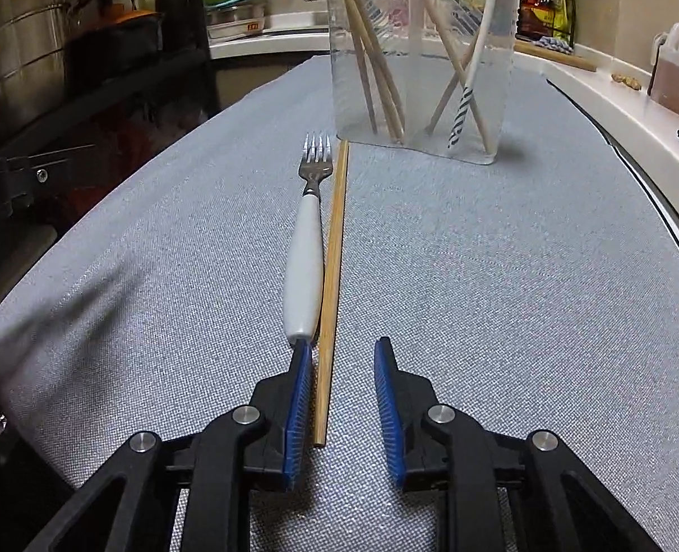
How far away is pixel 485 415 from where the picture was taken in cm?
10.9

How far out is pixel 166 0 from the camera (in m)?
0.661

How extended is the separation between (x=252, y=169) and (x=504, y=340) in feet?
0.688

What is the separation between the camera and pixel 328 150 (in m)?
0.267

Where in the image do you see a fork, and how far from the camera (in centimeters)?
(305,248), 16.5 centimeters

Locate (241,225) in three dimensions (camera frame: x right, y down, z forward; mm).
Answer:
(-58, -30, 197)

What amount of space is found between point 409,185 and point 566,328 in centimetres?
13.8

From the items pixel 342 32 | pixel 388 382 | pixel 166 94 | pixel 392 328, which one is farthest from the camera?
pixel 166 94

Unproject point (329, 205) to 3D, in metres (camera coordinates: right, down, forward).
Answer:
(-0.006, -0.043, 0.207)

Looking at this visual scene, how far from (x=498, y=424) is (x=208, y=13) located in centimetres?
139.9

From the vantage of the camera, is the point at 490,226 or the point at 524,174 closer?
the point at 490,226

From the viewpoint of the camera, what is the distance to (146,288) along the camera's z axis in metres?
0.160

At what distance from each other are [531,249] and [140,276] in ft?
0.720

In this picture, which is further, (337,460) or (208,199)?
(208,199)

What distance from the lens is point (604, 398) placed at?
0.344 ft

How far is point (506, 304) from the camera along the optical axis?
146 millimetres

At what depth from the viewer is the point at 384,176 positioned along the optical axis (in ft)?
0.764

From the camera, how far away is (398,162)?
0.819 ft

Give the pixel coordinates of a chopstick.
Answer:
[333,259]

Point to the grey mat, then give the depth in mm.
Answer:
[454,259], 168 mm
